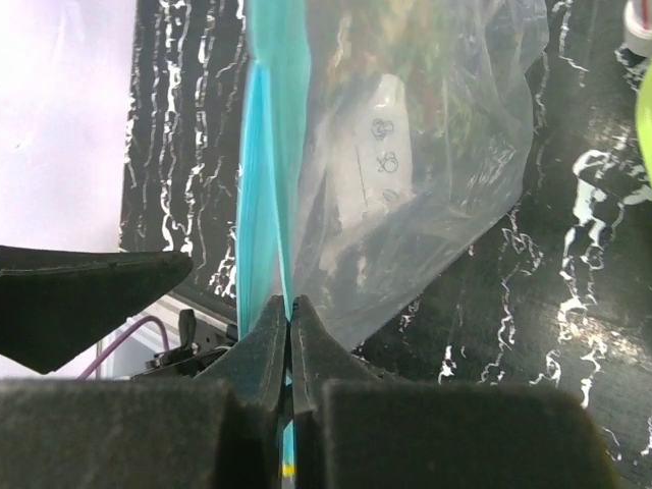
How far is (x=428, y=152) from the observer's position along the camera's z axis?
256 millimetres

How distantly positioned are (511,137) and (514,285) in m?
0.11

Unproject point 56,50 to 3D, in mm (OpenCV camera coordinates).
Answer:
(-344, -248, 538)

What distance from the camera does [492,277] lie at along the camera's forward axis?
35.6 cm

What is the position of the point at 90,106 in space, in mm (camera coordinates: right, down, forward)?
(-327, -191, 588)

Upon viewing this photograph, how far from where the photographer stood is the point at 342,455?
0.103 feet

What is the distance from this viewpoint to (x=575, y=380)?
1.077 ft

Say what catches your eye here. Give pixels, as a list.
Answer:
- zipper (270, 154)

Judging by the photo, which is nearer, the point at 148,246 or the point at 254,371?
the point at 254,371

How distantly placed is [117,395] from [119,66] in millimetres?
688

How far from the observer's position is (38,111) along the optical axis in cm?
54.0

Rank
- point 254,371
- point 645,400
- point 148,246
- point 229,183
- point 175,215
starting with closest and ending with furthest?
point 254,371 < point 645,400 < point 229,183 < point 175,215 < point 148,246

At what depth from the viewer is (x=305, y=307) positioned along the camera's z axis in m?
0.13

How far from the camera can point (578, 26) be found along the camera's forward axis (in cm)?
31.5

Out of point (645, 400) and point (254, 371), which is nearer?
point (254, 371)

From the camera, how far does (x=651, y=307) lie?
302 mm

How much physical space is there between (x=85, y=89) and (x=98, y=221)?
19.0cm

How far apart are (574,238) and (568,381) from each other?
10.4 cm
